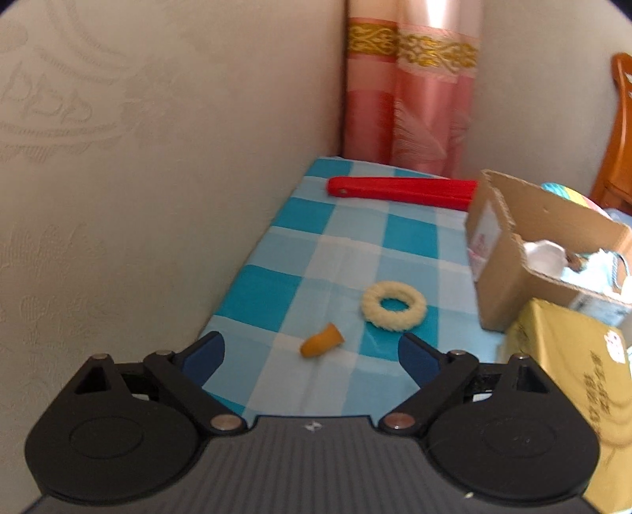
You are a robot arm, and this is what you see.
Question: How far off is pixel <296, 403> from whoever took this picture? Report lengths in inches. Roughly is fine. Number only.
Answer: 6

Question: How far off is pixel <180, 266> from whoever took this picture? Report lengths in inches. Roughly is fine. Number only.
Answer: 6

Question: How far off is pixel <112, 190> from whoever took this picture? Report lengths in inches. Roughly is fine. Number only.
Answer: 4

